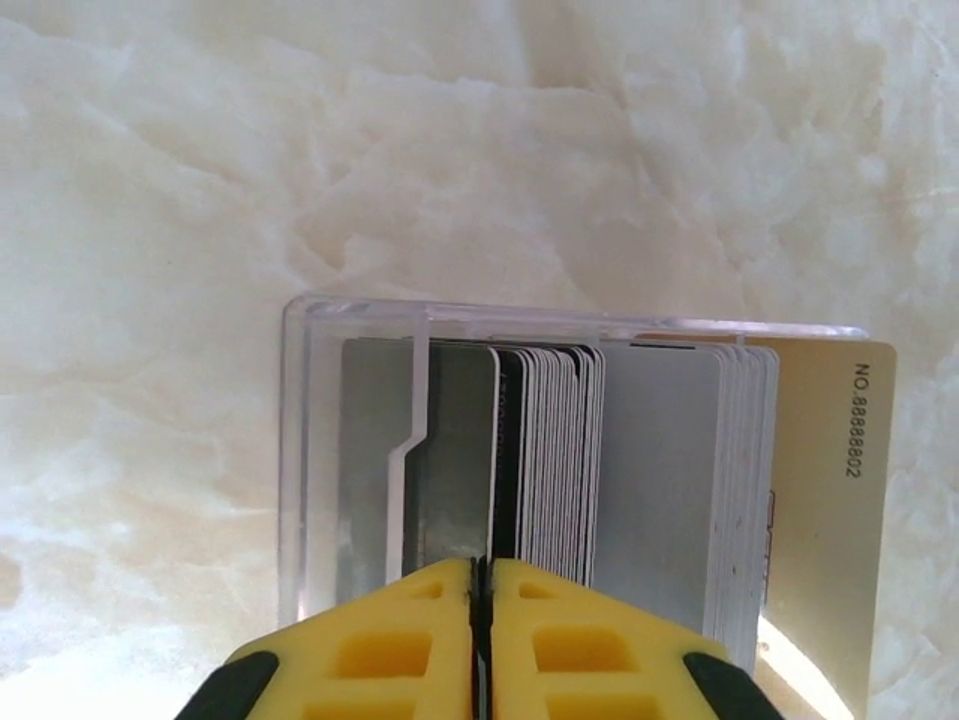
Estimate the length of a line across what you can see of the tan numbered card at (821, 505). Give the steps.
Physical span ≈ 7.4 cm
Edges: (821, 341), (821, 671)
Span in pixels = 671 - 341 = 330 px
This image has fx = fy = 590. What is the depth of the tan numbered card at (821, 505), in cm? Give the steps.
Depth = focal length · physical span / span in pixels = 590 · 7.4 / 330 = 13.2 cm
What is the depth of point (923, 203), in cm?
24.0
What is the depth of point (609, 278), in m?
0.176
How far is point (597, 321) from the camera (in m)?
0.176
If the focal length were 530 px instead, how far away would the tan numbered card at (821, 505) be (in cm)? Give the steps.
Depth = focal length · physical span / span in pixels = 530 · 7.4 / 330 = 11.9 cm
